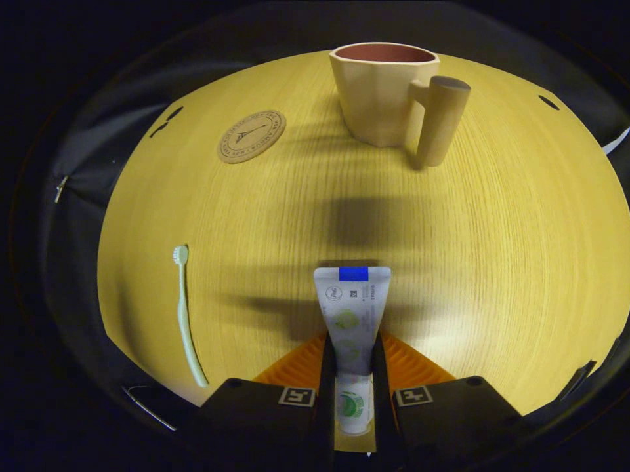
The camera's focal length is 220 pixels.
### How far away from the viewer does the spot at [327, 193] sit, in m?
0.168 meters

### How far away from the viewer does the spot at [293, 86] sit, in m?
0.235 meters

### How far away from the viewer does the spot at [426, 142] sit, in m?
0.112 meters

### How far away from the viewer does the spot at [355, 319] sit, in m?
0.110 meters

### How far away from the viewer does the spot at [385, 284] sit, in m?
0.107 meters

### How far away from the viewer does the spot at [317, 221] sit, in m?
0.163 meters

